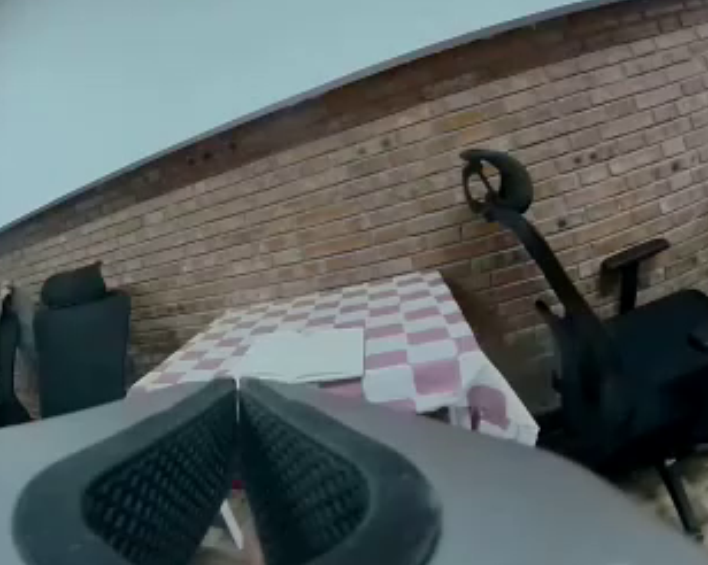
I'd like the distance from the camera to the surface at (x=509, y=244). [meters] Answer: About 1.188 m.
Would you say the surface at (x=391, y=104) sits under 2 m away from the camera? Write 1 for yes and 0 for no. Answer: 1
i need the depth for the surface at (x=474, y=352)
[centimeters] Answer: About 66.7 cm from the camera.
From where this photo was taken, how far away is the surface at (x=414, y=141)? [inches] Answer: It's about 44.0 in away.
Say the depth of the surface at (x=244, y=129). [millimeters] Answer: 1140 mm, roughly.
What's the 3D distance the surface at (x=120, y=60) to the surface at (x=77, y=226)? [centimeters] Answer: Approximately 86.6 cm.
